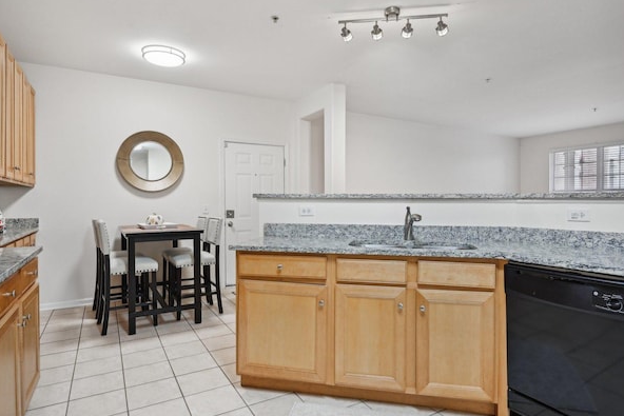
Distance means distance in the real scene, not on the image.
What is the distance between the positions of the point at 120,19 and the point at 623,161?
7.88m

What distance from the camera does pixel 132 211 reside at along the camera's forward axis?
408 cm

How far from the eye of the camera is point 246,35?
3.04 metres

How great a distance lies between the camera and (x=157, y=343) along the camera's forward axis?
9.36ft

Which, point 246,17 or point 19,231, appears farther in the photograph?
point 19,231

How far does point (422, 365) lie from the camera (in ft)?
6.11

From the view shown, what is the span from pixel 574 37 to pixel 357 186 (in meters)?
3.24

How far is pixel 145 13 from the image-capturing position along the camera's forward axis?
106 inches

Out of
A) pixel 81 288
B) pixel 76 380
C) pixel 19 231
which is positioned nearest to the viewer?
pixel 76 380

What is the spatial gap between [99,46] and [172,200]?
5.72 ft

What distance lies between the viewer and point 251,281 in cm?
207

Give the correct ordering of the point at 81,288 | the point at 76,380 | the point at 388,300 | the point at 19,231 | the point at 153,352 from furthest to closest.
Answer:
the point at 81,288
the point at 19,231
the point at 153,352
the point at 76,380
the point at 388,300

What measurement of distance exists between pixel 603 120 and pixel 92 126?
25.3 feet

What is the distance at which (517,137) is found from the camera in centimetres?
752

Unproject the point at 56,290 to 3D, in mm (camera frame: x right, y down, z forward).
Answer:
(-2654, 854, 3772)

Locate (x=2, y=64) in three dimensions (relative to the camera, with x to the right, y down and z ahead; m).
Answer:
(-2.19, -1.02, 2.56)

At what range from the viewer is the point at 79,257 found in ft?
12.6

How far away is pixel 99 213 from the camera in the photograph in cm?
393

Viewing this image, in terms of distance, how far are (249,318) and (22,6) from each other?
2.79m

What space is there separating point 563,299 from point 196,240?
278 centimetres

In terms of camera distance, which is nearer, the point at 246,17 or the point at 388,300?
the point at 388,300

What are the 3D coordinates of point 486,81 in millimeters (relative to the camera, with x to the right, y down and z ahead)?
(2084, -1510, 4198)

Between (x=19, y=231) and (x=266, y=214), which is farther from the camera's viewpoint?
(x=19, y=231)
